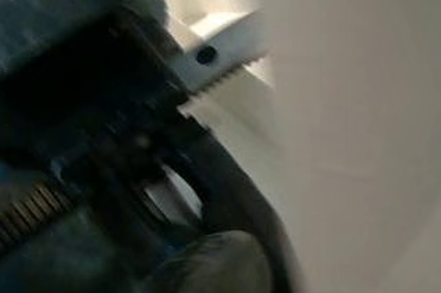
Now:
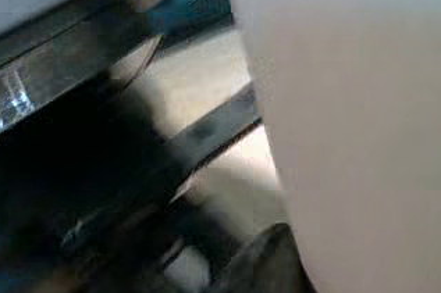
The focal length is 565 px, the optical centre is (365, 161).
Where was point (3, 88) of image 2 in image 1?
moved
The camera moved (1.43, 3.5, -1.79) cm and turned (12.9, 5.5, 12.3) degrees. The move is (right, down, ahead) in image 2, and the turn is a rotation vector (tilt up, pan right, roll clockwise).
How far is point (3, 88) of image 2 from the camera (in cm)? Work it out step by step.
Match in image 1: it moved, so can't triangulate
Estimated depth ≈ 9.1 cm
